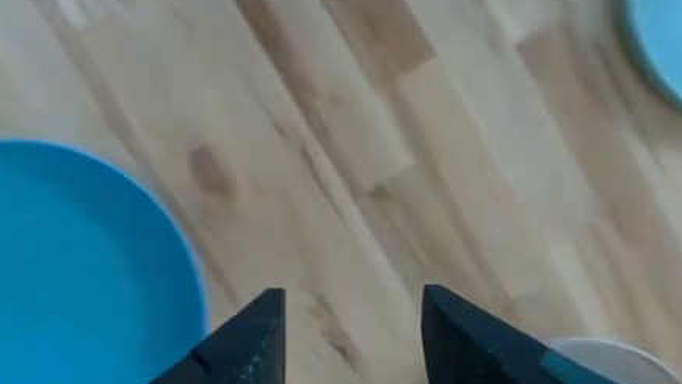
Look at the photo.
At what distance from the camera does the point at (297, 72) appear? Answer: Relative to the camera, the point at (297, 72) sits at a depth of 30.4 centimetres.
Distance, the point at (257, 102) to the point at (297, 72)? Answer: Measured point to point, the point at (257, 102) and the point at (297, 72) are 2.9 centimetres apart.
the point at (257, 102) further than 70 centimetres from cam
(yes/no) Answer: No.
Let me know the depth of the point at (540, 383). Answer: From the lens, the point at (540, 383) is about 6.6 centimetres away.
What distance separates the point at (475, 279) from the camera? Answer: The depth at the point at (475, 279) is 31.8 centimetres.
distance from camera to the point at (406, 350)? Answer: The z-distance from the camera to the point at (406, 350) is 31.2 centimetres.
